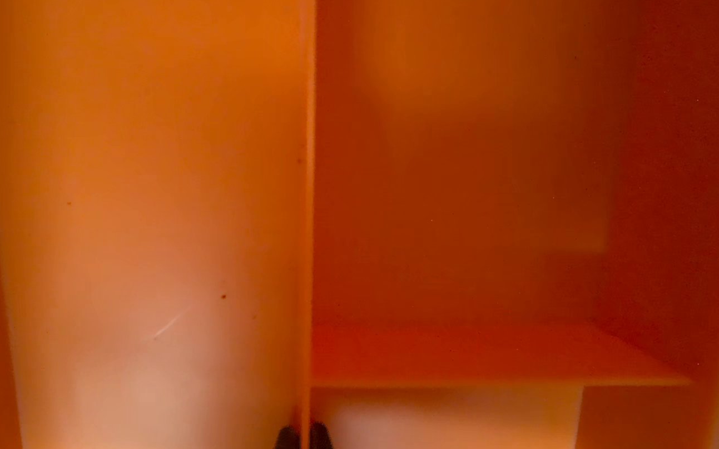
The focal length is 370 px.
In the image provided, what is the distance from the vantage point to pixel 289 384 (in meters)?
0.103

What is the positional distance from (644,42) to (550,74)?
0.87 inches

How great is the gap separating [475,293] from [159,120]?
8.8 centimetres

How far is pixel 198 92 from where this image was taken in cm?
8.2

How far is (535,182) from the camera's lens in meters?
0.100

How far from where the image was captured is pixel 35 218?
8.0 cm

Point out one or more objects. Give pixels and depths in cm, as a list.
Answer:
- orange tray (158,139): 8.2 cm

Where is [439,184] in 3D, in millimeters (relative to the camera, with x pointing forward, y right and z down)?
(96, 19, -9)

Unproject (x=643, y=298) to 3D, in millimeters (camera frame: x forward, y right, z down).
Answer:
(99, 66, 17)

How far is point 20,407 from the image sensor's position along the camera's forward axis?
87 millimetres

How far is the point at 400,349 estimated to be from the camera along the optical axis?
0.308 feet

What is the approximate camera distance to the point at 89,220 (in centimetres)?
8.3

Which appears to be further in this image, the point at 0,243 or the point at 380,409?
the point at 380,409

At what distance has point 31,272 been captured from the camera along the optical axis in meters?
0.082

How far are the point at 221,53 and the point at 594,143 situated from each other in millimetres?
91

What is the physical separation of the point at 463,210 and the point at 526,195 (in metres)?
0.016
